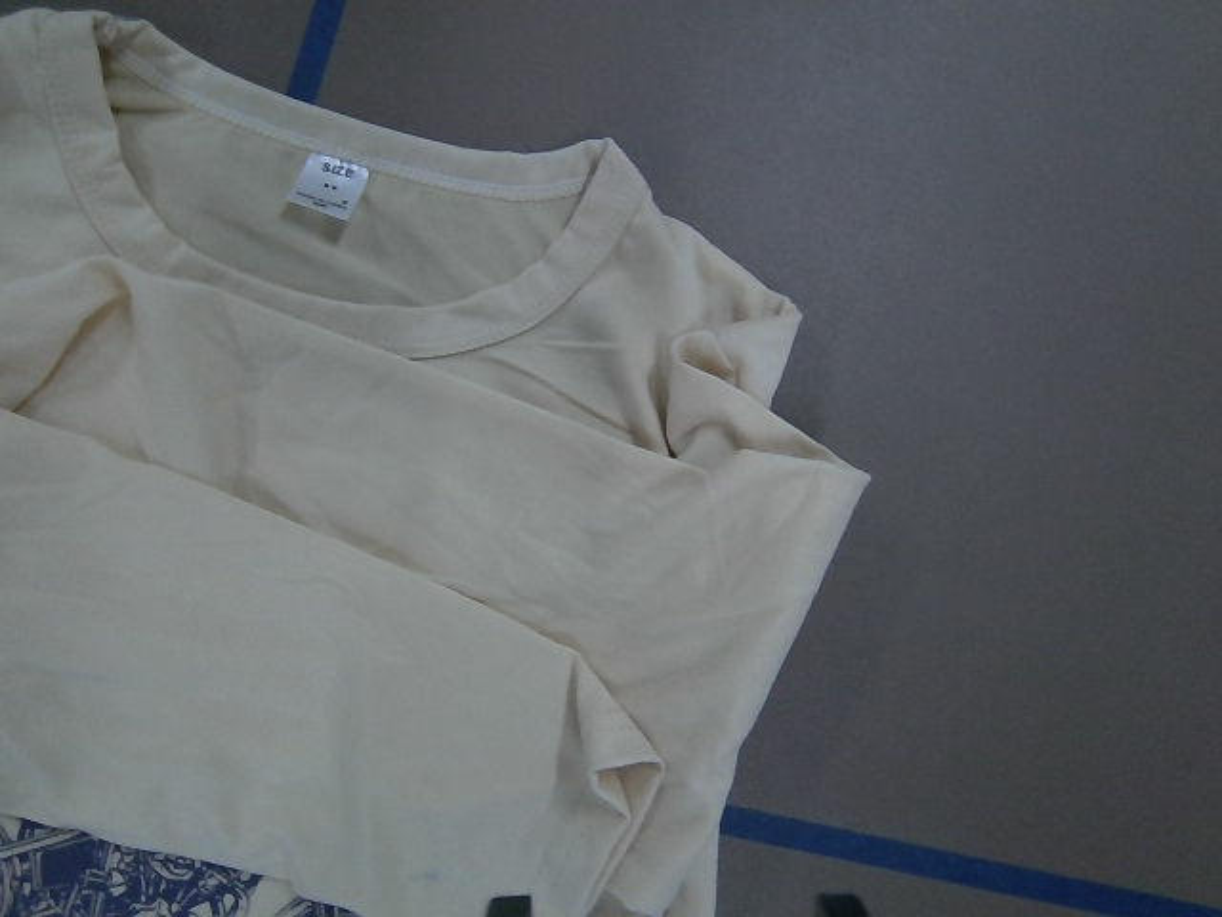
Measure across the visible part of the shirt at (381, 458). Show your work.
Actual size ≈ 24.3 cm
Edge pixels: (274, 879), (460, 148)
Apparent size = sqrt((460 - 274)^2 + (879 - 148)^2) = 754 px
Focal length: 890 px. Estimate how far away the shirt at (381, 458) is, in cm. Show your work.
Depth = focal length * actual size / apparent size = 890 * 24.3 / 754 = 28.7 cm
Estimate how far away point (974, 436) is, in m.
0.320
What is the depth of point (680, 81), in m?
0.320
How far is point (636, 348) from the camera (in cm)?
30.8
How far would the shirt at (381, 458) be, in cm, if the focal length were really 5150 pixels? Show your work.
Depth = focal length * actual size / apparent size = 5150 * 24.3 / 754 = 166.0 cm
